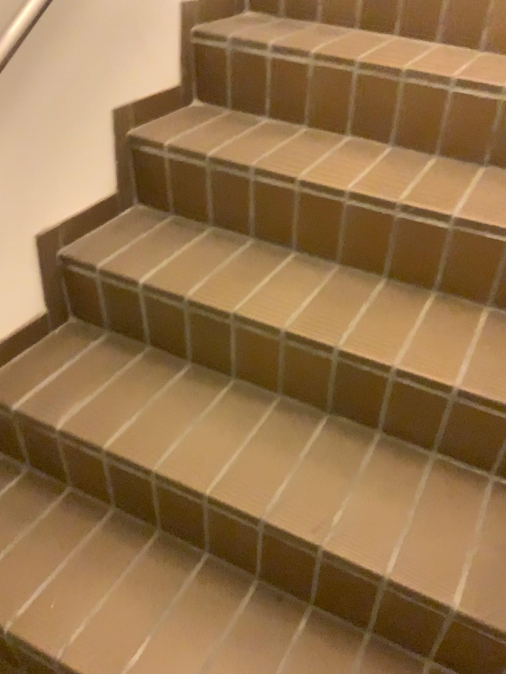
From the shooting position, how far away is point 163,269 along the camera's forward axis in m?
1.35

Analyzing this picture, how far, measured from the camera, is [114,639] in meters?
1.06

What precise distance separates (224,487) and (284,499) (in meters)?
0.11

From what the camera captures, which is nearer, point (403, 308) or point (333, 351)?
point (333, 351)

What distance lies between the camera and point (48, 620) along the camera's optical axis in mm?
1067

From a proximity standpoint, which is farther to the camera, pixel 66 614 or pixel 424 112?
pixel 424 112

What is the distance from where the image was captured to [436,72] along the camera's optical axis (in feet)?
4.71

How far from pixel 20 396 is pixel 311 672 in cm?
74

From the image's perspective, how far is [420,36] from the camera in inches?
64.4

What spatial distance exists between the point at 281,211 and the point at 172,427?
1.72 feet

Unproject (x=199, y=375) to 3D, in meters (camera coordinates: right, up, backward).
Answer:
(-0.11, -0.08, -1.36)

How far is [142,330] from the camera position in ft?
4.64

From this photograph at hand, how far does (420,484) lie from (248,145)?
816 mm

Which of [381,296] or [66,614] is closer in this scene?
[66,614]

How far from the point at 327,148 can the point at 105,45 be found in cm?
52

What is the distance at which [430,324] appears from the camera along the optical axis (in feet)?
4.15

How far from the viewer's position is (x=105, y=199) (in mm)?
1501

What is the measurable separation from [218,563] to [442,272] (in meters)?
0.72

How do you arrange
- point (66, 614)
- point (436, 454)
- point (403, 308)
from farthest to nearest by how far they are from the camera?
point (403, 308) > point (436, 454) > point (66, 614)

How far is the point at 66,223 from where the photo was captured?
4.58 ft

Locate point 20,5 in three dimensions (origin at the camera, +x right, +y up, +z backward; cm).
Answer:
(-37, 53, -105)

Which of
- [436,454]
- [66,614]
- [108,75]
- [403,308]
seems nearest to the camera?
[66,614]

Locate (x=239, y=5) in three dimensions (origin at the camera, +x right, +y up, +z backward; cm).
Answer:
(-4, 89, -175)
